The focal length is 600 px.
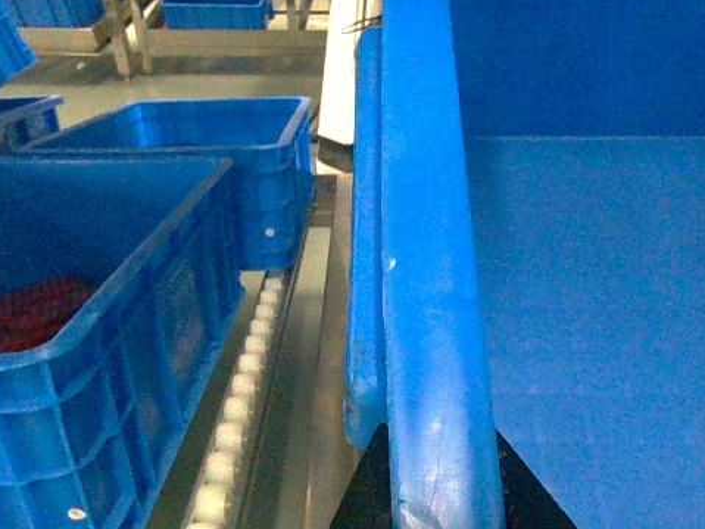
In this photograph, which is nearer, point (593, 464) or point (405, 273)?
point (405, 273)

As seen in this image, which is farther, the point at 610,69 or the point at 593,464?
the point at 610,69

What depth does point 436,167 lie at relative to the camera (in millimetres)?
108

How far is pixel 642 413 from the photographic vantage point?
0.244 meters

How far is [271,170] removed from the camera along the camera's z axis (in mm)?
718

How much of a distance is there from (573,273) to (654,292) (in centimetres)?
3.9

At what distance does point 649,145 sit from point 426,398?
0.301 m

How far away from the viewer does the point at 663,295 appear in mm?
275

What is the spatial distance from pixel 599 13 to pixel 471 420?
8.97 inches

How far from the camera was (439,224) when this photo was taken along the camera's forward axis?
10.0 cm

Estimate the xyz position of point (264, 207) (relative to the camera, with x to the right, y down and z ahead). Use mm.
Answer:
(-107, -69, 738)

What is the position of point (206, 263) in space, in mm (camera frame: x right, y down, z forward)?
(-140, -1, 583)

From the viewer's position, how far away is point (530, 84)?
0.295 m

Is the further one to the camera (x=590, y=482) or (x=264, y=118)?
(x=264, y=118)

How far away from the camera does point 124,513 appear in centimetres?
36.5

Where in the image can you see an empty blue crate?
(221, 125)

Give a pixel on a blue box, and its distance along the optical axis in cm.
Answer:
(43, 369), 29.2 cm

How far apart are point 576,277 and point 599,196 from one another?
53 mm

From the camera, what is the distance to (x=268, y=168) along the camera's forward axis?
71.8cm
